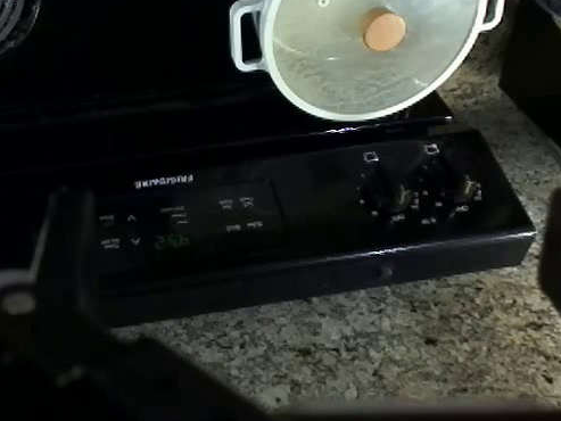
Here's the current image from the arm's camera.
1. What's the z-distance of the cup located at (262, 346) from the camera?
I don't see the cup anywhere in the frame.
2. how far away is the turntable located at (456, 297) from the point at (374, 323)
I can't tell, because I don't see any turntable.
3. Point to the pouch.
I can't spot any pouch.
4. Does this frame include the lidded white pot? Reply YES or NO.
YES
